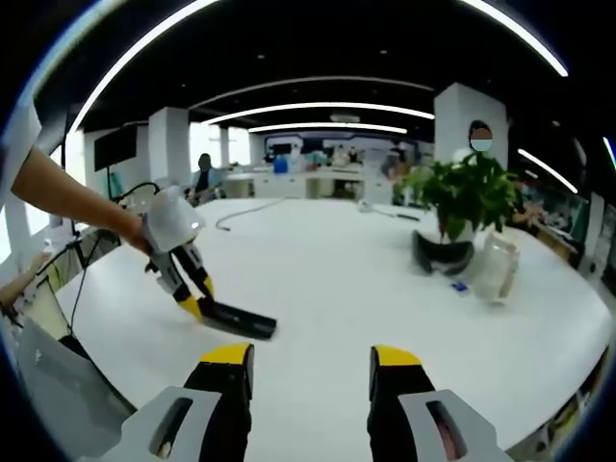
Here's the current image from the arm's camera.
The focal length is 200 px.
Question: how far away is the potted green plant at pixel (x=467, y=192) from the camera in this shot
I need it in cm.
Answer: 35.4 cm

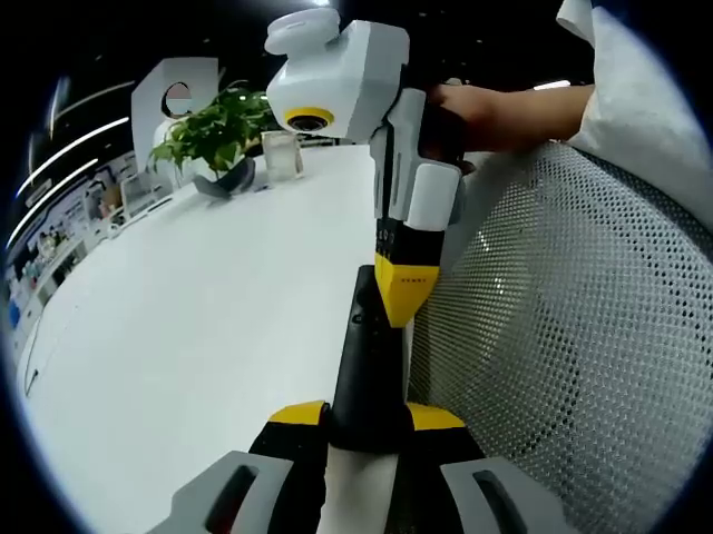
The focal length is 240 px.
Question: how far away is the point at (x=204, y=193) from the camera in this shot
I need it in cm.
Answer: 42.6 cm

